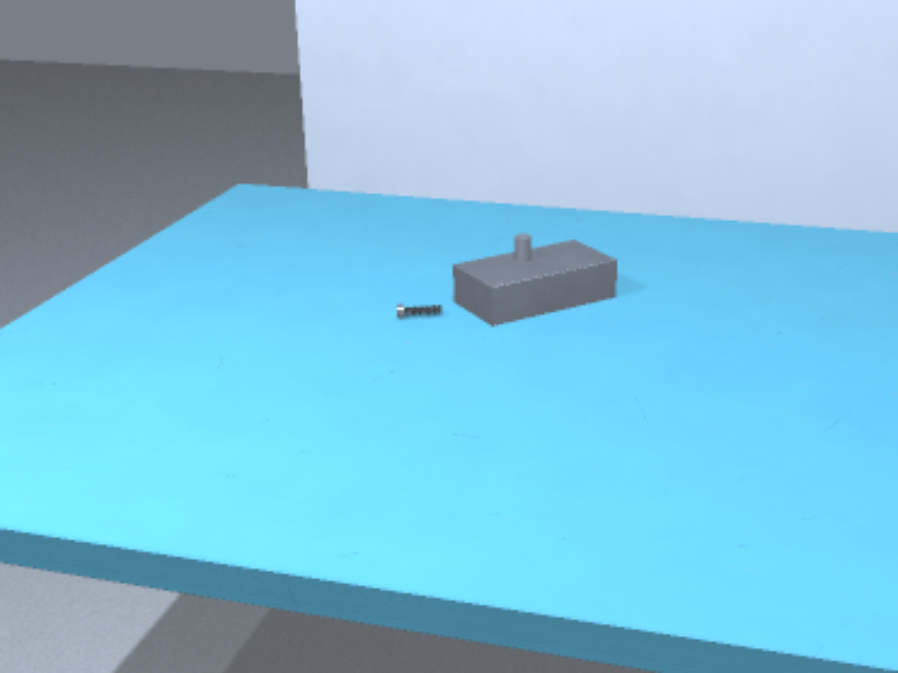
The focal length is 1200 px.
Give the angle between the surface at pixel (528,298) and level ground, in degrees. 90°
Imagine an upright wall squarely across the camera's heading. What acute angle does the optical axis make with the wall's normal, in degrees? 23°
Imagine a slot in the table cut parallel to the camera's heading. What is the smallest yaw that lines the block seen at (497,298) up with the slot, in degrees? 61°
